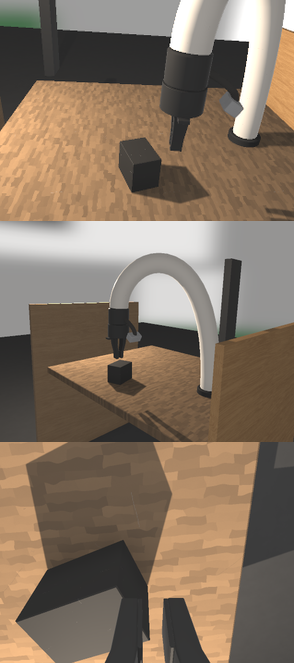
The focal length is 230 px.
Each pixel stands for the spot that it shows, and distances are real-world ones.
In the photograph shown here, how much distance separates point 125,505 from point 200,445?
7.8 cm

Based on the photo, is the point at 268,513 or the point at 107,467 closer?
the point at 107,467

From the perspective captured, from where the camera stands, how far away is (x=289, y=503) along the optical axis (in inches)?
33.64

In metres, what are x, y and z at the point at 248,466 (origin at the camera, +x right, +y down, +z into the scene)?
(0.084, -0.071, 0.195)

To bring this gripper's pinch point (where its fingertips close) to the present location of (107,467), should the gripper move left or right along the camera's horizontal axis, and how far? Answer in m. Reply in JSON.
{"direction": "left", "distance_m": 0.036}

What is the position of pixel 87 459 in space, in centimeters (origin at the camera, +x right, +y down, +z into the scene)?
(-4.9, -7.6, 18.9)

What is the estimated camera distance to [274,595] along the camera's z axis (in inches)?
42.10

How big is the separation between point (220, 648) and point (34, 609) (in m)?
0.24

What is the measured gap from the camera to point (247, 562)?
0.98 meters

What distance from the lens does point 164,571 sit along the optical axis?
246 millimetres

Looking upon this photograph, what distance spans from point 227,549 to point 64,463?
6.71 inches

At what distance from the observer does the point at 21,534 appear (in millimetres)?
221

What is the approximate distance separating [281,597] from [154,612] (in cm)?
101.0

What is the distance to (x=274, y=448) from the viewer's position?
2.499 ft

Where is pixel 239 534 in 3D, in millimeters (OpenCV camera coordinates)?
(89, -17, 226)

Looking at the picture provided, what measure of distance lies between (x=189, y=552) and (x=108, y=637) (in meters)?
0.11

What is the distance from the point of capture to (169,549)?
23.2 cm

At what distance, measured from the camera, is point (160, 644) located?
303mm

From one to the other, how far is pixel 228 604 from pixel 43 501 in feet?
0.74

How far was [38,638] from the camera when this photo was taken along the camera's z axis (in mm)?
187

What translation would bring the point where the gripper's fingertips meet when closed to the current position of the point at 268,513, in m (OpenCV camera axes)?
(0.445, -0.174, 0.760)
